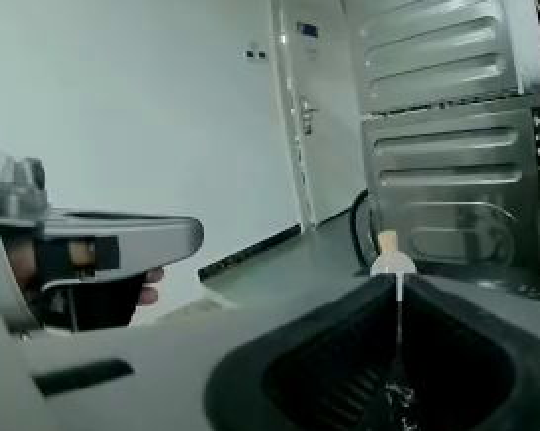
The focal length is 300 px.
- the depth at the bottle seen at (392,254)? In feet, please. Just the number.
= 1.5
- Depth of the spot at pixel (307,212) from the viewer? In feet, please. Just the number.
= 8.6
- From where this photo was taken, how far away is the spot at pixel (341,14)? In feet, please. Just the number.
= 8.5
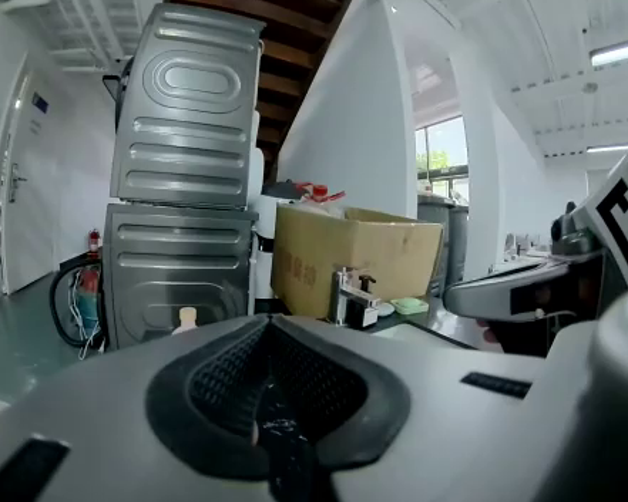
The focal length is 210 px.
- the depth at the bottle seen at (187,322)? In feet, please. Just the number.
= 1.1
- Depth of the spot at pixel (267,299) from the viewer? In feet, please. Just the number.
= 4.7
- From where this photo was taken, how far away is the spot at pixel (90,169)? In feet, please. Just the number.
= 5.8
